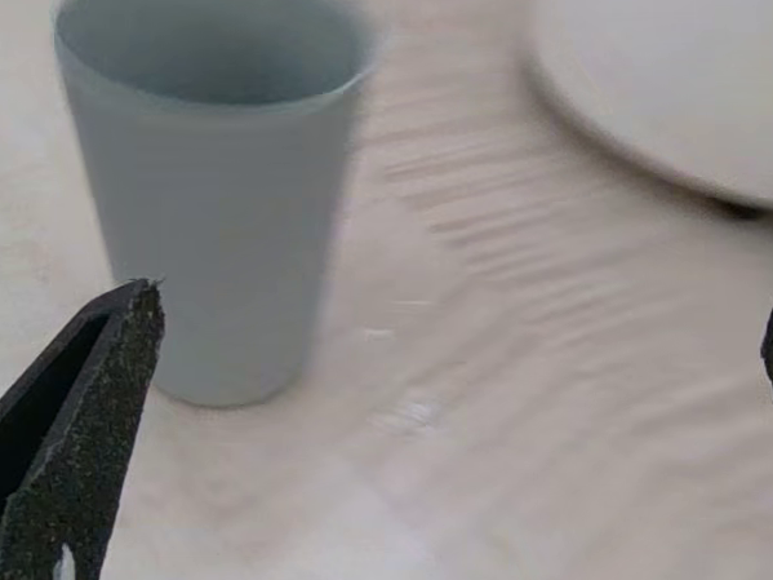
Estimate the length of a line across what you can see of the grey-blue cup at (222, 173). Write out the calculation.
True size: about 6.9 cm
Opposite edges: (96, 206), (350, 141)
Size in pixels = sqrt((350 - 96)^2 + (206 - 141)^2) = 262 px
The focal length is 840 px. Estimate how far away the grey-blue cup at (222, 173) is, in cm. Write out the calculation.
Distance from the camera = focal length * true size / size in pixels = 840 * 6.9 / 262 = 22.1 cm
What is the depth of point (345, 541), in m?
0.249
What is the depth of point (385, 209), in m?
0.361
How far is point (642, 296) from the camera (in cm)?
34.0
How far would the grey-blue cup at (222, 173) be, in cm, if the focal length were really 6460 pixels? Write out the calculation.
Distance from the camera = focal length * true size / size in pixels = 6460 * 6.9 / 262 = 170.1 cm
